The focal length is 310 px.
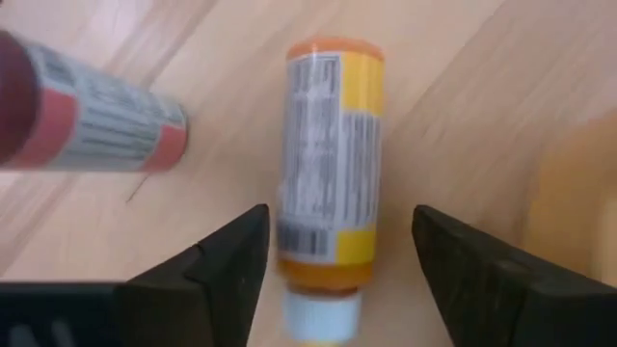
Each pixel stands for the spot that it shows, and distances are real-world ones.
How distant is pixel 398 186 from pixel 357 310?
50 mm

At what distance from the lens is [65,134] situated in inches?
3.22

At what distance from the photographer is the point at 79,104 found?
3.30 inches

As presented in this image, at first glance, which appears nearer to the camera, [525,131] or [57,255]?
[525,131]

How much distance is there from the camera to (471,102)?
0.401 ft

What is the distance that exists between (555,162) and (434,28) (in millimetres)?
68

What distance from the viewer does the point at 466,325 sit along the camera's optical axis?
7.8 cm

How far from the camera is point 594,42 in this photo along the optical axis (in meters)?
0.117

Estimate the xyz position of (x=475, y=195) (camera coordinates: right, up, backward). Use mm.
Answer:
(65, -9, -121)

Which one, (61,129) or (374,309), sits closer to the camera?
(61,129)

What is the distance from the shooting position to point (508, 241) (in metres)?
0.118

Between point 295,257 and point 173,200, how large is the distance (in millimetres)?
70

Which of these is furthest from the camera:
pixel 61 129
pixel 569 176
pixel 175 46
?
pixel 175 46

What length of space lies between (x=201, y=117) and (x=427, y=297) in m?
0.120

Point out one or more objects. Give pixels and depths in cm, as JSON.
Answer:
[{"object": "red bottle", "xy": [92, 115], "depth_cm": 8.8}, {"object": "orange food coloring bottle", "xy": [328, 158], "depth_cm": 9.7}]

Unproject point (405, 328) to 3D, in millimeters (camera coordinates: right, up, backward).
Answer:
(39, -62, -123)

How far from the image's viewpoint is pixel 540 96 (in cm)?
11.9

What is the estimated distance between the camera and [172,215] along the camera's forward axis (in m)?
0.139
